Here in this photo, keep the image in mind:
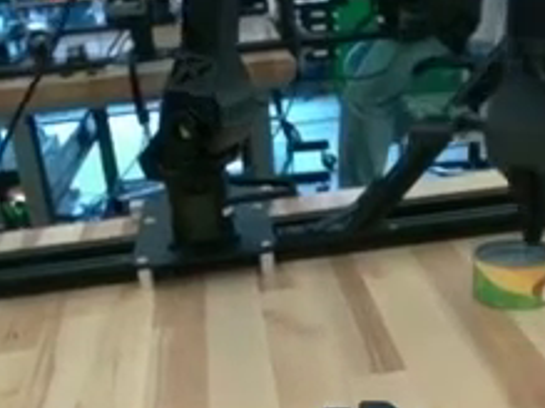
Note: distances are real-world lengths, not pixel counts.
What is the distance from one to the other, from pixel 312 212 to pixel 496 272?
0.230 meters

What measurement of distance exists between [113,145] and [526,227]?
97.82 inches

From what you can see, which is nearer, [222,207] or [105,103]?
[222,207]

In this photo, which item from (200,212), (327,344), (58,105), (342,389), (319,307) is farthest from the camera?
(58,105)

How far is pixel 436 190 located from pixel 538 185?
0.215 metres

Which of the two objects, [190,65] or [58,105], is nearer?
[190,65]

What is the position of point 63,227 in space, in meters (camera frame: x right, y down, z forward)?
(-0.216, 0.026, 0.837)

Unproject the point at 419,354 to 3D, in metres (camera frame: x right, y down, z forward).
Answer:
(0.100, 0.103, 0.544)

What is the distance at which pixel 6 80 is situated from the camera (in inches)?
74.77

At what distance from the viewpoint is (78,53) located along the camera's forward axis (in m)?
2.092

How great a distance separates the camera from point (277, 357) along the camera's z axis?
559mm

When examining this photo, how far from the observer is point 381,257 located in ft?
2.335

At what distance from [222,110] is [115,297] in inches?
7.08

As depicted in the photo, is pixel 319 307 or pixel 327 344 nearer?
pixel 327 344

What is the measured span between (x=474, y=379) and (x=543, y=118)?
0.173 meters

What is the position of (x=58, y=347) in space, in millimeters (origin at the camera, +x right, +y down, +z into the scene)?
(-162, 109, 602)

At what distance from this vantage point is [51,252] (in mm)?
761

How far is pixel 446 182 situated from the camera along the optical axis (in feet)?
2.723

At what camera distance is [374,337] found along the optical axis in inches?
22.61

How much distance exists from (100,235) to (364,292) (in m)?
0.292

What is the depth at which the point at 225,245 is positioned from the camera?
2.345 feet

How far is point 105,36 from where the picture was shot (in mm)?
2160

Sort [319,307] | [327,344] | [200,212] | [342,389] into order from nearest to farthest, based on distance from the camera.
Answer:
[342,389], [327,344], [319,307], [200,212]
